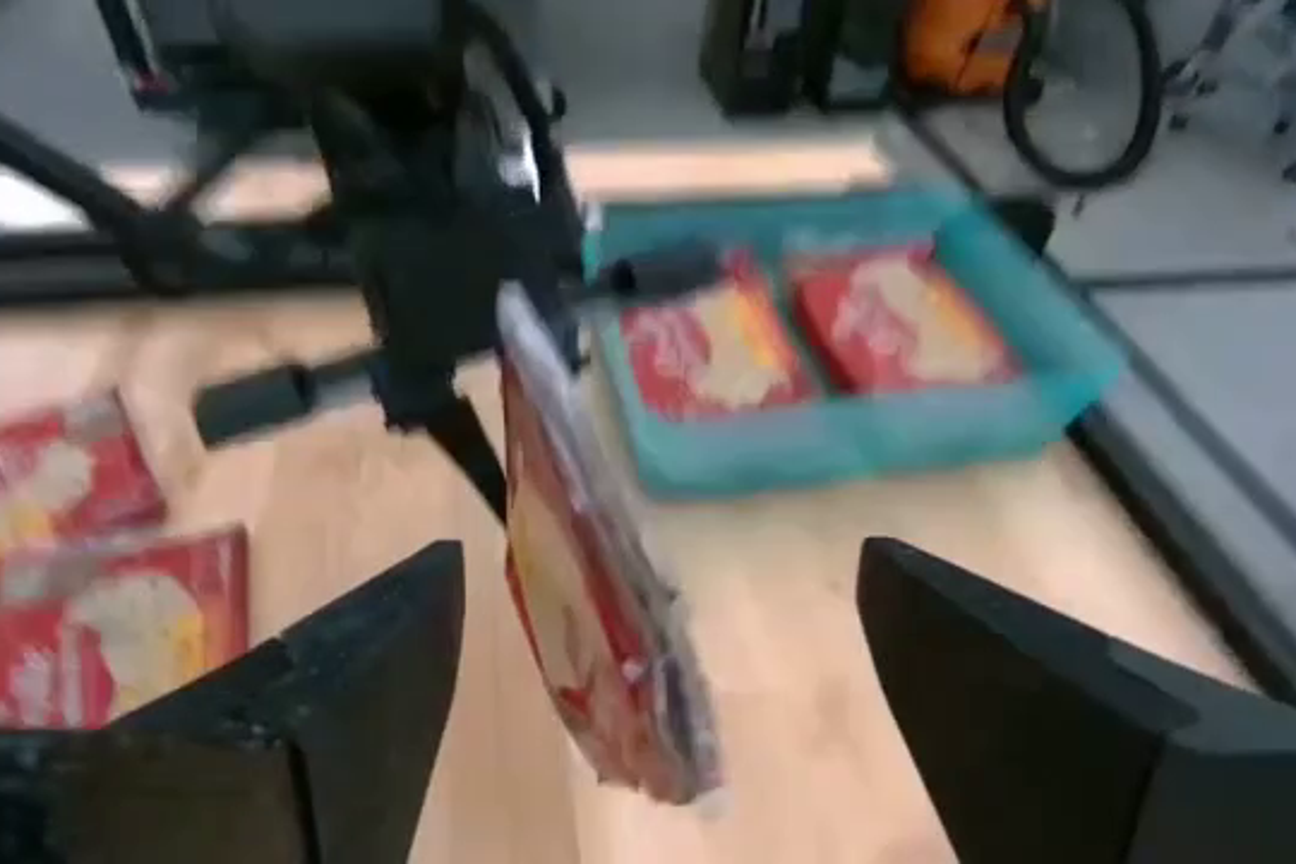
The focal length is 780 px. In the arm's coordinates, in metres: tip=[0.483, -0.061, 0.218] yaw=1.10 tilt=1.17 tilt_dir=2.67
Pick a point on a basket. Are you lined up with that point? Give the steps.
Basket: at (1014, 394)
Where the gripper would land if it went straight down: below the picture
Error right in the picture ≈ 0.201 m
Error up in the picture ≈ 0.224 m
Picture right, in the arm's axes = (cos(yaw), sin(yaw)) = (cos(1.10), sin(1.10)) = (0.454, 0.891)
Picture up, in the arm's axes = (-sin(yaw), cos(yaw)) = (-0.891, 0.454)
Move = error right · picture right + error up · picture up = 0.201 · (0.454, 0.891) + 0.224 · (-0.891, 0.454) = (-0.108, 0.281) m
Target = tip + move = (0.483, -0.061) + (-0.108, 0.281) = (0.375, 0.220) m
Length of the move = √((-0.108)² + 0.281²) = 0.301 m
Lined up (within 0.02 m)? 0.301 ≥ 0.02, so no
